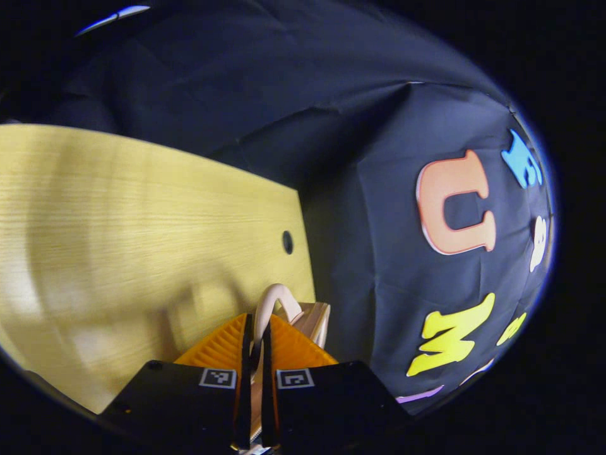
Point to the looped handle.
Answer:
[269,301]

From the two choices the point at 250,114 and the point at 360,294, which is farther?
the point at 360,294

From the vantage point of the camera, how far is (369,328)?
0.46 metres

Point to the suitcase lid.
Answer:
[315,319]

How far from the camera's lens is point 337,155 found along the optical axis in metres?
0.46

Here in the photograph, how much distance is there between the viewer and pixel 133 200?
0.10 m

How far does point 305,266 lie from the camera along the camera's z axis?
1.534 feet

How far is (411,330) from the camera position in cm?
42.4

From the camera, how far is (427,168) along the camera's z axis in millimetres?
410

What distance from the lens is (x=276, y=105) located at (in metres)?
0.38

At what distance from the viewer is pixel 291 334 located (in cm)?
11.2

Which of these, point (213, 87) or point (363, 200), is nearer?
point (213, 87)

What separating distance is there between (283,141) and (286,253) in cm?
32.9

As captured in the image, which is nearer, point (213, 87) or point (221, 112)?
point (213, 87)

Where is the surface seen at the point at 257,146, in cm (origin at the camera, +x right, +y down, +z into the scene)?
(-11.3, -25.1, 49.2)

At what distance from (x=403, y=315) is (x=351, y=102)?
2.017ft

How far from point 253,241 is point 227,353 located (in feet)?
0.61

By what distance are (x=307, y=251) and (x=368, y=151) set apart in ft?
1.05

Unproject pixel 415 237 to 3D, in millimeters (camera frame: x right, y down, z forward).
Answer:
(276, 27, 430)
